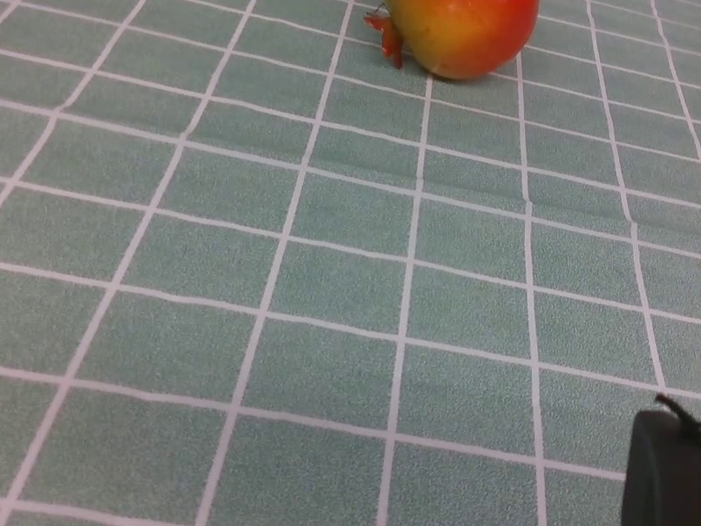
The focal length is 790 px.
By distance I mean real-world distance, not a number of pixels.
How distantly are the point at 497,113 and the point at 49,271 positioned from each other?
0.708 feet

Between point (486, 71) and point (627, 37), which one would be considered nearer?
point (486, 71)

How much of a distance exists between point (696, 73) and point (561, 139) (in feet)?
0.450

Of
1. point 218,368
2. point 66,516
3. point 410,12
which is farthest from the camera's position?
point 410,12

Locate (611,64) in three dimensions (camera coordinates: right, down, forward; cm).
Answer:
(14.8, -11.3, 43.8)

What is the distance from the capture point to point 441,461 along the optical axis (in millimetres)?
232

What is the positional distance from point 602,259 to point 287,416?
0.494 ft

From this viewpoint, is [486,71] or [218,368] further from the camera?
[486,71]

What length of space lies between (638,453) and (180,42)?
1.042 feet

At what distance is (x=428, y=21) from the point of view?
0.357m

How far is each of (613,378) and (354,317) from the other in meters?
0.092

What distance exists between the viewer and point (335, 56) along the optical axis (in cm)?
38.7

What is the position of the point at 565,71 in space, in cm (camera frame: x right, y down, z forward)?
(11.7, -10.4, 42.1)

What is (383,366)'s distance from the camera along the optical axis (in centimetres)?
25.4

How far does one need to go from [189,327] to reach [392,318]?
0.218 ft

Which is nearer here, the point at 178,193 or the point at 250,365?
the point at 250,365

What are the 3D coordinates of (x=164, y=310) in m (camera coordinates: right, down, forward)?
(-0.058, 0.015, 0.256)

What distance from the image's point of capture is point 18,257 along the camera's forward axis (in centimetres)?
26.2

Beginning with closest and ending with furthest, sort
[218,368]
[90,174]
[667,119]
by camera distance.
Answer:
[218,368]
[90,174]
[667,119]

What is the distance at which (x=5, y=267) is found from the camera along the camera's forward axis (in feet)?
0.851

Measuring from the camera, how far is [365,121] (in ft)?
1.159

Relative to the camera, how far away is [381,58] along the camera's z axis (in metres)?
0.394

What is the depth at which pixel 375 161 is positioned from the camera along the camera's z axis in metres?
0.332
